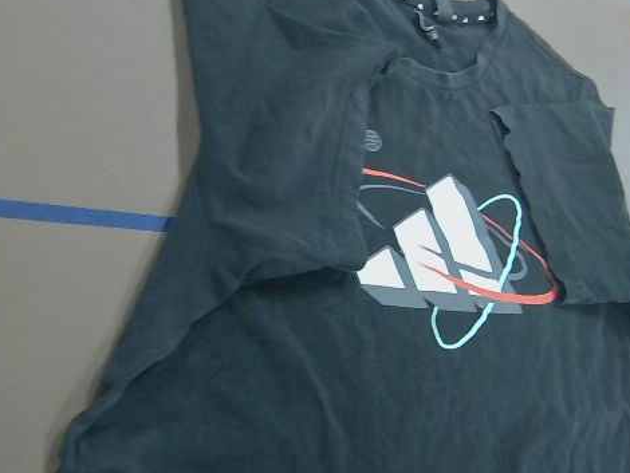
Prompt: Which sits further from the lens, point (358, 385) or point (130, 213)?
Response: point (358, 385)

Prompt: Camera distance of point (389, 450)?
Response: about 14.3 inches

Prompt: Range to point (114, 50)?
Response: about 12.6 inches

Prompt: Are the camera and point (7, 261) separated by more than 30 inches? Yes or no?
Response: no

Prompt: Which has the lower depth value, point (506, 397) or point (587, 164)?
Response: point (506, 397)

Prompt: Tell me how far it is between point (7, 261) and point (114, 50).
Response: about 4.7 inches

